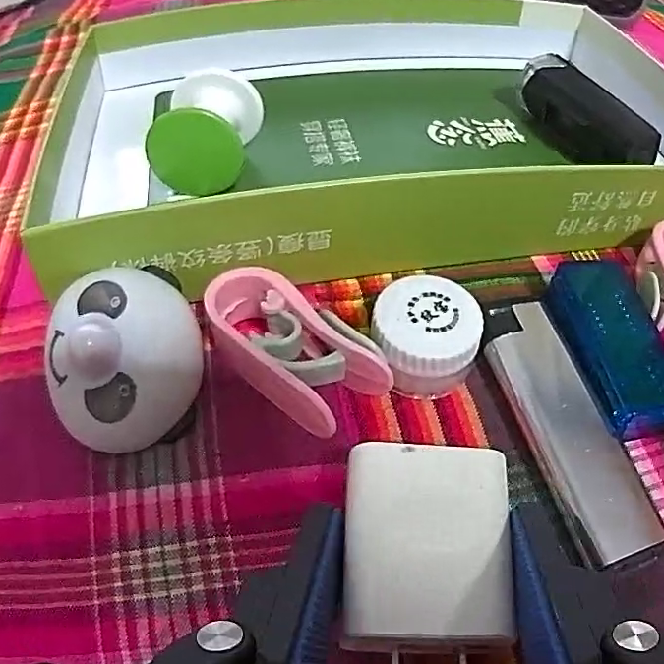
What gripper opening do I need for the white round cap at pixel (424, 320)?

0.027 metres

I need the actual distance from the green box at pixel (381, 239) to the white round cap at pixel (424, 320), not the on-screen one.

0.032 metres

Report the depth value at the green box.

0.162 metres

